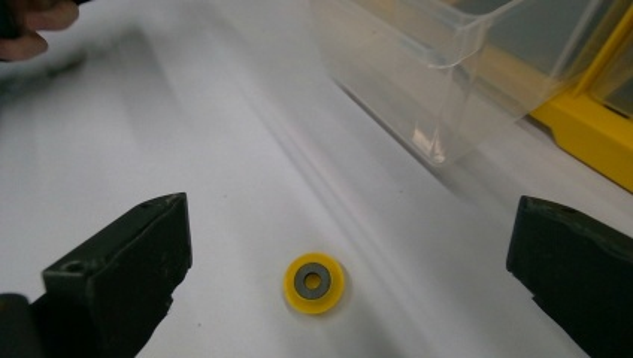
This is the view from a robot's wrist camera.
What's the minimum gripper opening that fits around the small yellow disc near x=315, y=276? 2.9 centimeters, roughly.
What is the distance between the camera and the small yellow disc near x=315, y=276? About 16.0 centimeters from the camera.
